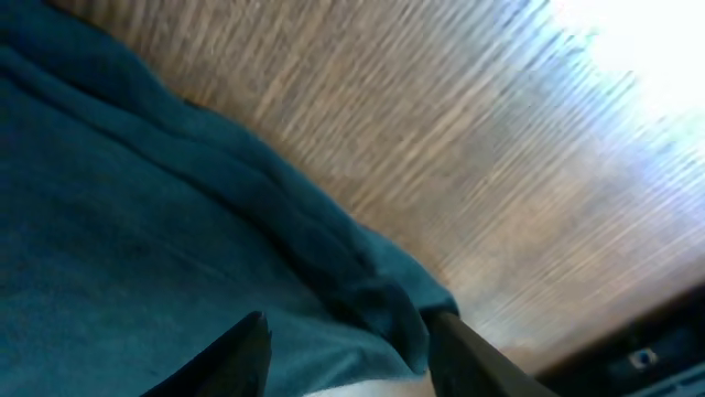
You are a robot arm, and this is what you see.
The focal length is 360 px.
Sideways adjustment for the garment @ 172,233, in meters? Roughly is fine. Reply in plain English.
Should be 0.05 meters to the left.
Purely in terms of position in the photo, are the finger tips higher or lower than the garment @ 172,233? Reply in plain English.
The finger tips are lower in the photo.
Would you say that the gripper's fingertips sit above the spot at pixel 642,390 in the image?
Yes.
